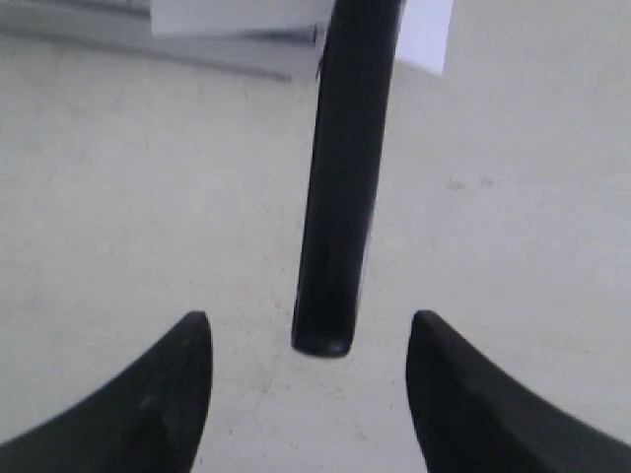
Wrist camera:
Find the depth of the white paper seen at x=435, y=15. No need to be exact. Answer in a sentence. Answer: The photo places the white paper seen at x=435, y=15 at a depth of 18 centimetres.
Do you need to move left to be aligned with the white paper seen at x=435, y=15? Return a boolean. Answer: false
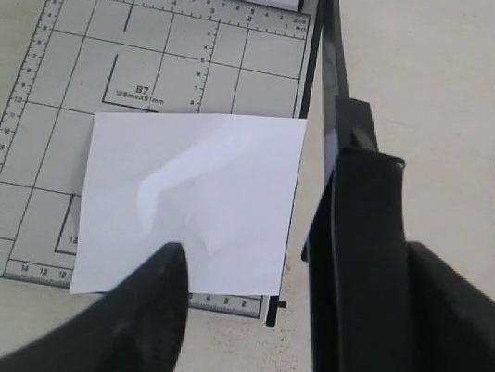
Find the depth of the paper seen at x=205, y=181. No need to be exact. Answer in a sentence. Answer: The photo places the paper seen at x=205, y=181 at a depth of 27 centimetres.
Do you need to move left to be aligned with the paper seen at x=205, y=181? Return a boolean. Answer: true
